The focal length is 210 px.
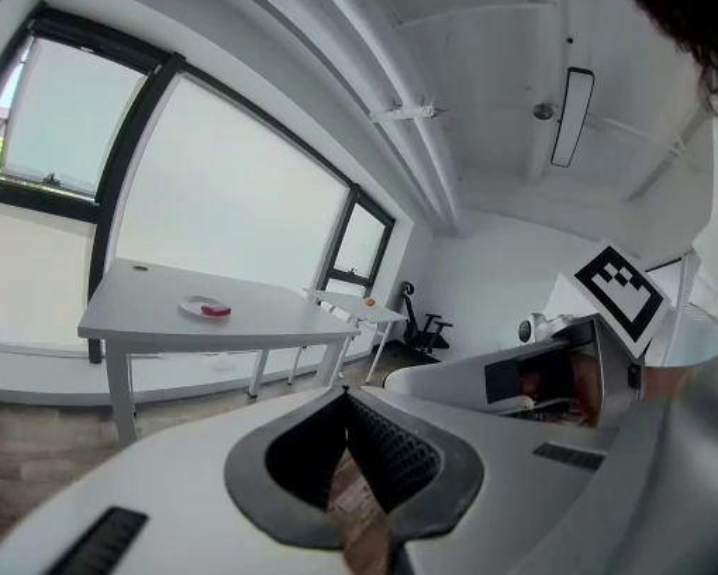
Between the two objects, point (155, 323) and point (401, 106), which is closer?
point (155, 323)

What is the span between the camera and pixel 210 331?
16.74 inches

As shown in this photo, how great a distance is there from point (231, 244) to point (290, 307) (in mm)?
760

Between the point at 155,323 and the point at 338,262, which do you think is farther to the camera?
the point at 338,262

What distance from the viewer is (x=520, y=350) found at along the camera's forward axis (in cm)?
9.8

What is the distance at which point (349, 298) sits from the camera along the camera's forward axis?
1.81m

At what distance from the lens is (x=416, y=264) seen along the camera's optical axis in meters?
3.03

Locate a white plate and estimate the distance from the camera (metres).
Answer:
[196, 303], 0.521 metres

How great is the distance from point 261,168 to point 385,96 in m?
0.90

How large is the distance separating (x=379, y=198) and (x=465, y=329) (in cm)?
226.6

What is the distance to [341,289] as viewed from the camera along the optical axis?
2.34m

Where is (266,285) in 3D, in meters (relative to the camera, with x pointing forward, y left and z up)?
(1.096, 0.502, 0.010)

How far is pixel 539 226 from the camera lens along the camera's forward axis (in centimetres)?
260.1

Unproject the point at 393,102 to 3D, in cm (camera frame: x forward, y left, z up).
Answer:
(104.0, -22.5, 112.5)

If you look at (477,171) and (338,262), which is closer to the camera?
(338,262)

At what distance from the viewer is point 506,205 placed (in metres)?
2.87

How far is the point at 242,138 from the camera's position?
1.04 meters

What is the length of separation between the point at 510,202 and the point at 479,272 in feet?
4.11

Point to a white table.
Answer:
(142,299)
